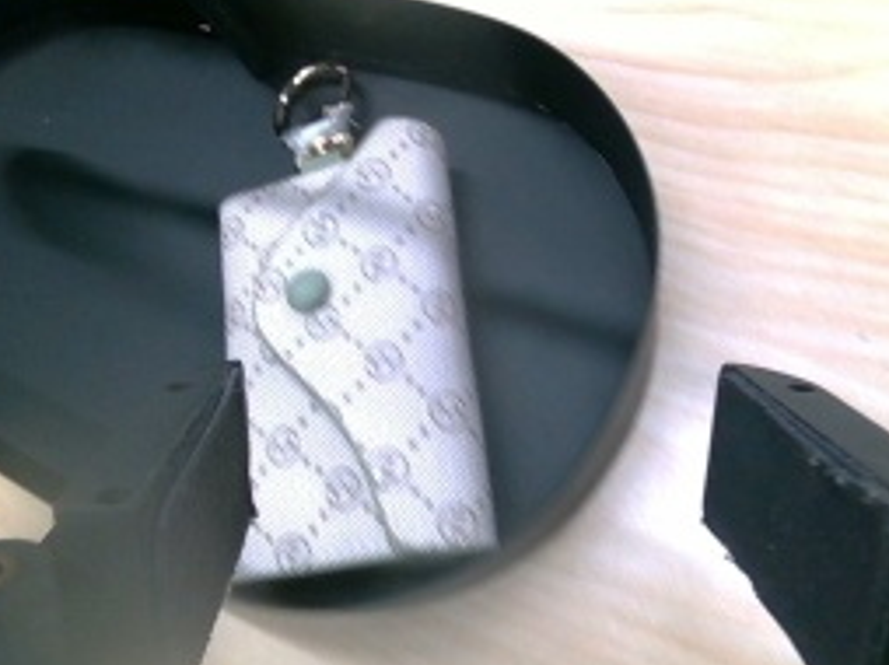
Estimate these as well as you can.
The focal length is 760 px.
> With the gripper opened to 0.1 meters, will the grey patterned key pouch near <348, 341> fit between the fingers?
yes
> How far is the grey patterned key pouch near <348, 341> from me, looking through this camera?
about 17.6 centimeters
